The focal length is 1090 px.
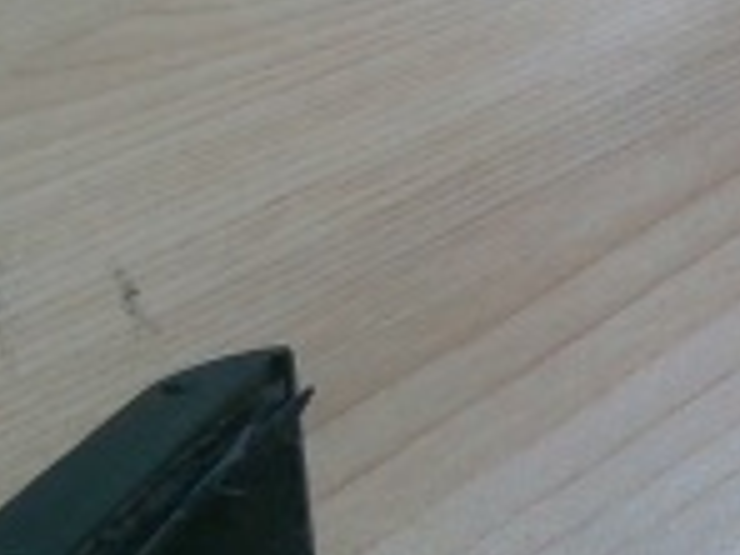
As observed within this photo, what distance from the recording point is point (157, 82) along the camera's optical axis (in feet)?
0.742

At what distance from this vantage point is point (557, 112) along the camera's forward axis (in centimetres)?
20.0

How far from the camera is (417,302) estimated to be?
0.185 meters

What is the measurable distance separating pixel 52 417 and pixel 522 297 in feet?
0.253

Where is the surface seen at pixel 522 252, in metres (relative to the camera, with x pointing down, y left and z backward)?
(-0.004, -0.026, -0.185)

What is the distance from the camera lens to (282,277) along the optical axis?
0.194 meters

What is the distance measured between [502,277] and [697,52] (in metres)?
0.061

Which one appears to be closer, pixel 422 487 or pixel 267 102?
pixel 422 487

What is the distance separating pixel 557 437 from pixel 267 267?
6.0 centimetres

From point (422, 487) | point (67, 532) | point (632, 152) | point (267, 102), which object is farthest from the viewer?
point (267, 102)

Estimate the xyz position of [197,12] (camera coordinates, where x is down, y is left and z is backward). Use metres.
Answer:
(-0.053, 0.032, -0.235)

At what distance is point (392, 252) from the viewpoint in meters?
0.192

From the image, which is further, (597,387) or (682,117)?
(682,117)

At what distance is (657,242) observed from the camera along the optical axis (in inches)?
7.09

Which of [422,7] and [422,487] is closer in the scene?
[422,487]

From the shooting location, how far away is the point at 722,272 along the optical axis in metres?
0.174

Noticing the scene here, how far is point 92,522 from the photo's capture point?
7.4 centimetres

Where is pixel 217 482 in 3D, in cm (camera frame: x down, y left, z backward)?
(1.5, 1.1, -8.5)

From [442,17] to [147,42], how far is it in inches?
2.29

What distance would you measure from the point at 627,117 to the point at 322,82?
0.193 feet

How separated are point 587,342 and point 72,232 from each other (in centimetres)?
9.4

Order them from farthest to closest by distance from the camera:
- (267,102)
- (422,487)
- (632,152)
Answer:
(267,102), (632,152), (422,487)

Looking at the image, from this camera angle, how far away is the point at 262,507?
91 millimetres
